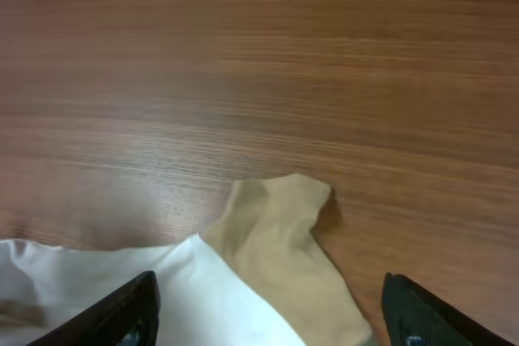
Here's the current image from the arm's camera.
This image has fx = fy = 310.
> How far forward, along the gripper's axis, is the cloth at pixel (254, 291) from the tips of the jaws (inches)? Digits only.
4
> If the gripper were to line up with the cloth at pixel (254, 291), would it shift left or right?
left
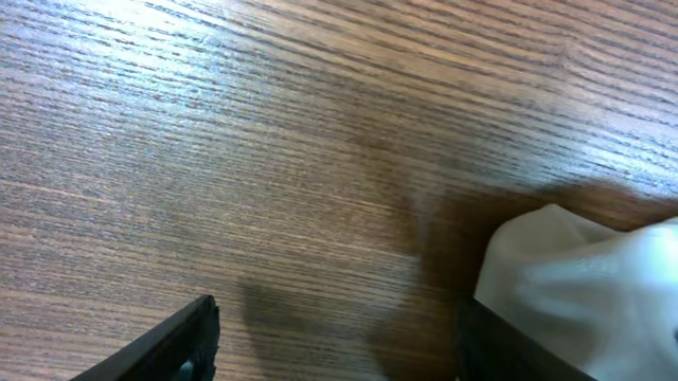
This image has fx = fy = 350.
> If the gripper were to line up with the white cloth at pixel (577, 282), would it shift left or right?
right
